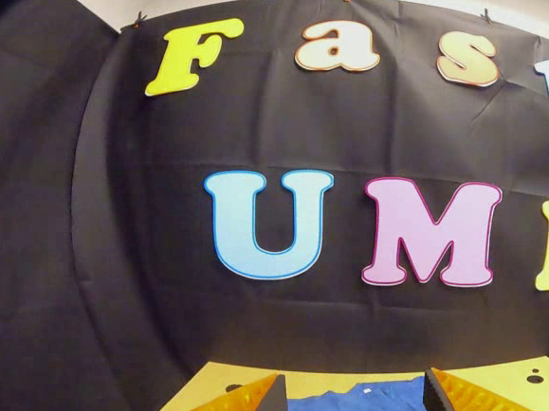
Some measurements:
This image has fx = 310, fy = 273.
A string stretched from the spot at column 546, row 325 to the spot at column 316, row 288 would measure 71.1 centimeters.
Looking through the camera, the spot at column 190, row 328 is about 86.2 centimeters away.
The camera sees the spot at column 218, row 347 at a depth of 83.3 centimeters.
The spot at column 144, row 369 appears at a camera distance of 79.3 centimeters.
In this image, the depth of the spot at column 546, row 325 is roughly 54.2 centimeters.
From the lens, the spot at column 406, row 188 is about 68.5 centimeters away.
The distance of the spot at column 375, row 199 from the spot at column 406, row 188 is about 8.3 centimeters.
